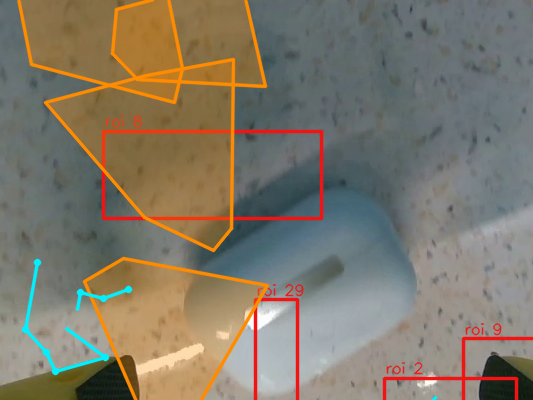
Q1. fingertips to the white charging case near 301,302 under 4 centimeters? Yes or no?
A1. Yes.

